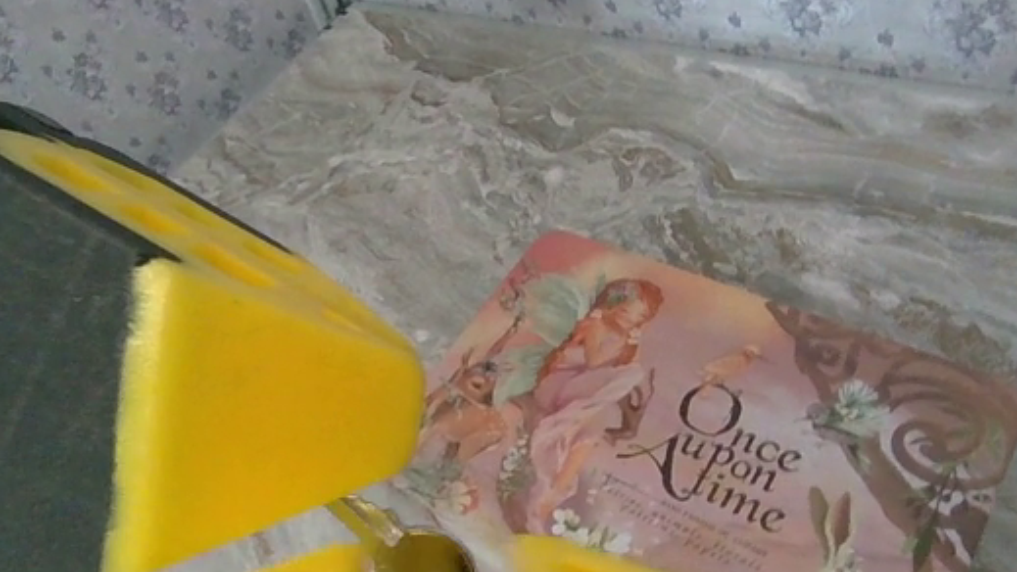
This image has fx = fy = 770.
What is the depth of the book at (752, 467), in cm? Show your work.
Real size ≈ 24.2 cm
Edge pixels: (441, 362), (976, 544)
Size in pixels = √((976 - 441)² + (544 - 362)²) = 565 px
Depth = focal length × real size / size in pixels = 770 × 24.2 / 565 = 33.0 cm
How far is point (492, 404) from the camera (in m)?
0.386
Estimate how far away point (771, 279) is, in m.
0.487
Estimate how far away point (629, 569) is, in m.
0.080
